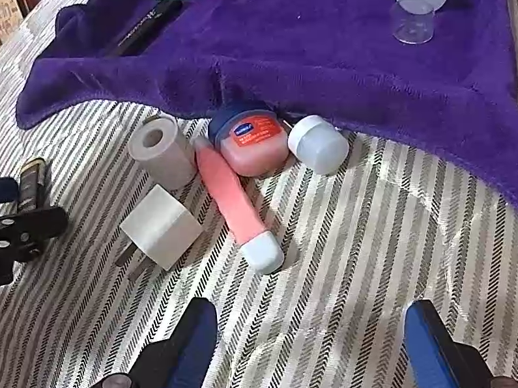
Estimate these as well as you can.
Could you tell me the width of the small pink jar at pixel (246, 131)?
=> roughly 35 mm
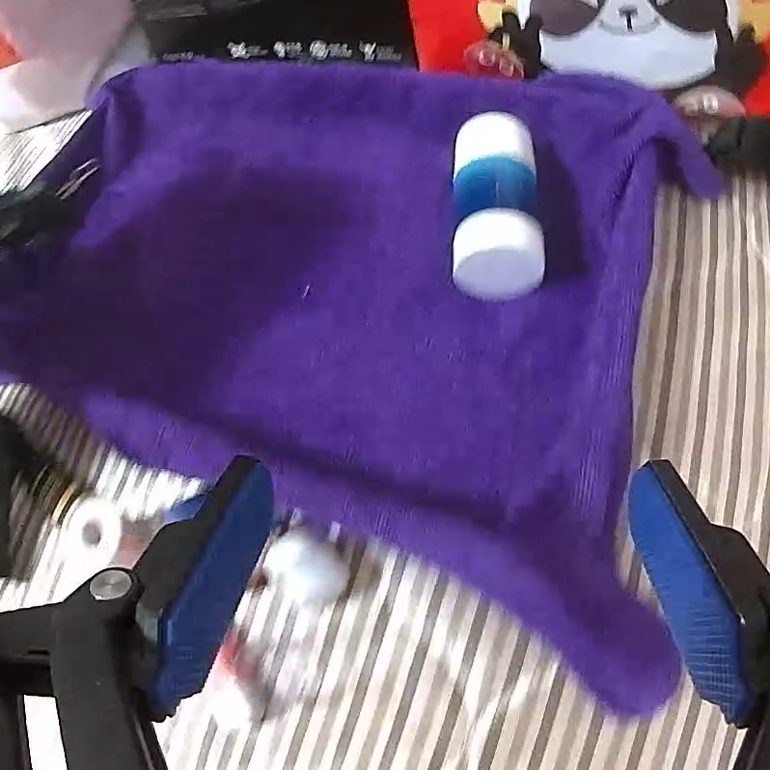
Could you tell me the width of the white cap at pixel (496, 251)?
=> roughly 34 mm
